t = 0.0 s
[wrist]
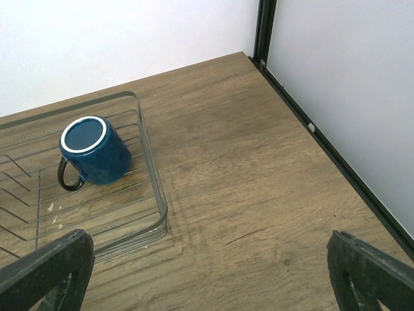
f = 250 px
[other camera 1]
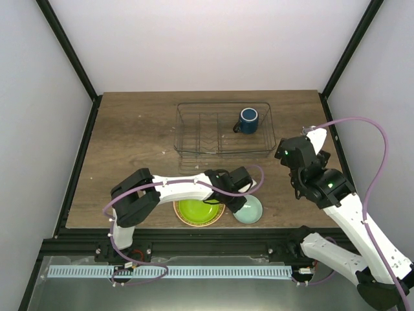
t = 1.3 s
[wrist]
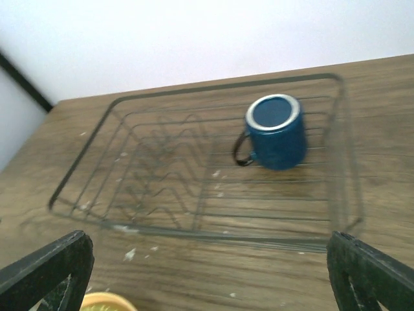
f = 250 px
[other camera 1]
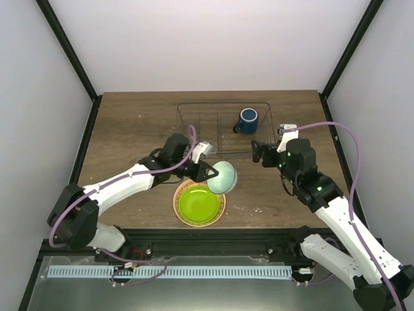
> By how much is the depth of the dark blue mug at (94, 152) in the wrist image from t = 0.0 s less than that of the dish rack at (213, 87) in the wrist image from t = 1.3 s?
9.6 inches
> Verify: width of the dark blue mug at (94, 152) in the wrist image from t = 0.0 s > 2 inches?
yes
